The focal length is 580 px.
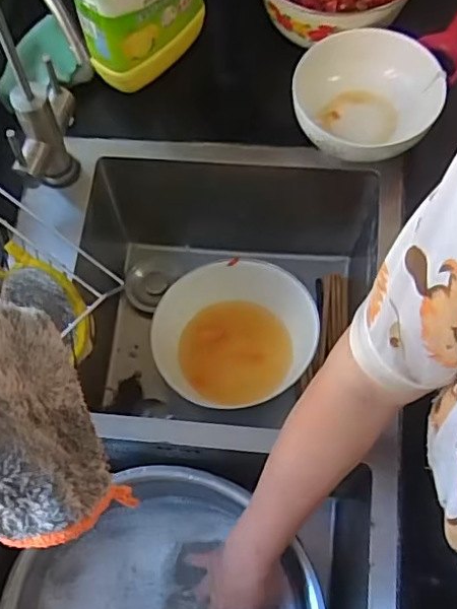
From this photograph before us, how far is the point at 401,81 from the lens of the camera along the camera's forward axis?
680 millimetres

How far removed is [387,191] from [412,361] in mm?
360

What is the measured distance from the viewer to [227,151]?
68.9 centimetres

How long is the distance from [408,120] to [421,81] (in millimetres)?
47

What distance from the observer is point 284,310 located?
75.0 cm

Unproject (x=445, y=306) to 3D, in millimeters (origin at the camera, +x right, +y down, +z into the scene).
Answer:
(124, 4, 340)

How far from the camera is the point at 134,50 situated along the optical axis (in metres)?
0.675

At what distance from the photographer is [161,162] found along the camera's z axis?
27.64 inches

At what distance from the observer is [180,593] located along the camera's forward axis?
0.616 m

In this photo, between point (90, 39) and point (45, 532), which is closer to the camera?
point (45, 532)

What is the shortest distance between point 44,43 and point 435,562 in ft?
2.308

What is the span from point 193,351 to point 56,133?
30.3 cm

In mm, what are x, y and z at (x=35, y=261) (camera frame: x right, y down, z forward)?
(-178, -35, 535)

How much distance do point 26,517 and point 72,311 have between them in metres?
0.308

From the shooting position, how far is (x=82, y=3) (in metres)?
0.634

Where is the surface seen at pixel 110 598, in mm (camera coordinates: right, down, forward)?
(-136, 339, 614)

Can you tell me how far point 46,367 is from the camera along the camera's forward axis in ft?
0.896

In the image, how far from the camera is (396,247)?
1.267 feet

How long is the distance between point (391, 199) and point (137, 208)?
0.319 metres

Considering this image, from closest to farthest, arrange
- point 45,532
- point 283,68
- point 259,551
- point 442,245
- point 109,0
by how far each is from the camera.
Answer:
point 45,532
point 442,245
point 259,551
point 109,0
point 283,68

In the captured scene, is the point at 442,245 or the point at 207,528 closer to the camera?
the point at 442,245

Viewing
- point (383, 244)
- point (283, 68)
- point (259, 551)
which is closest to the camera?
point (259, 551)

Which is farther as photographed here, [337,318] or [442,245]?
[337,318]
